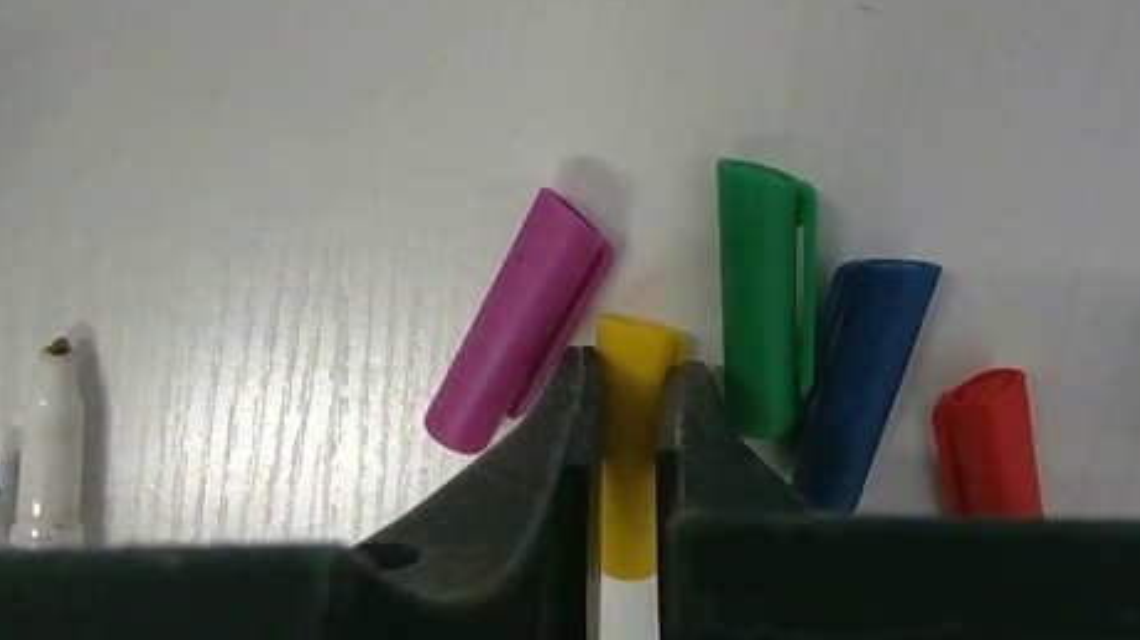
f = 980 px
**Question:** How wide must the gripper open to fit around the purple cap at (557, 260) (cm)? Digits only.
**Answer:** 1.3

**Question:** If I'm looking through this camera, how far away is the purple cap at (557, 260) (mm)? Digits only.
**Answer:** 142

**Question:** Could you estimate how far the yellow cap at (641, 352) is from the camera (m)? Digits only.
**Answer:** 0.145

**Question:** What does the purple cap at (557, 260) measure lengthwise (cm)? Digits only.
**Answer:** 4.1

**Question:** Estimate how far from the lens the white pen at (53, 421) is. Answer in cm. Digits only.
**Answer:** 15.0

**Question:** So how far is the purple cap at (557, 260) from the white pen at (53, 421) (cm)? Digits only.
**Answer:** 8.4

